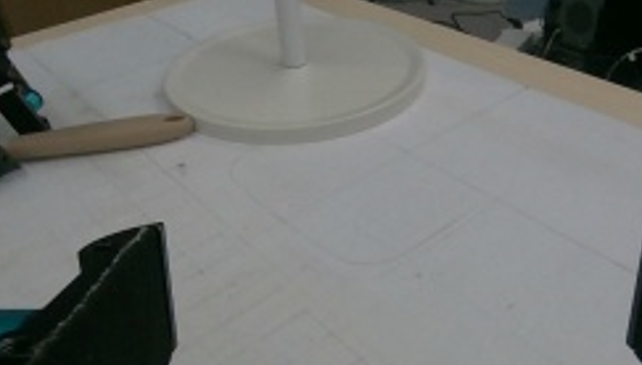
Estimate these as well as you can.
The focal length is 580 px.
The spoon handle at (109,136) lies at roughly 16 inches from the camera.
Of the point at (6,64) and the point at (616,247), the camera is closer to the point at (616,247).
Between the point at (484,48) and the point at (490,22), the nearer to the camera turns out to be the point at (484,48).
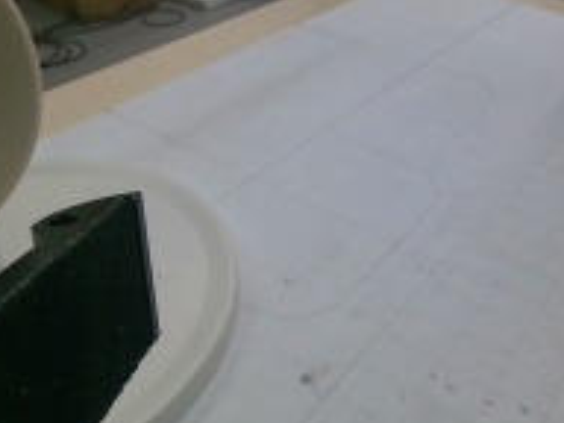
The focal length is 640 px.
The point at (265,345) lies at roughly 11 inches from the camera.
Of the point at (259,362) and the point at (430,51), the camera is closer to the point at (259,362).
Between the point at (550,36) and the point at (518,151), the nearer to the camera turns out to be the point at (518,151).
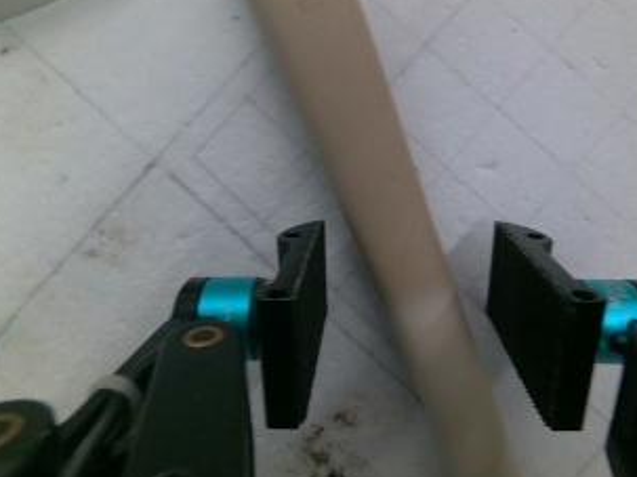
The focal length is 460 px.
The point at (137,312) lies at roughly 4 inches from the camera.
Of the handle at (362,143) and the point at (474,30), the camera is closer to the handle at (362,143).
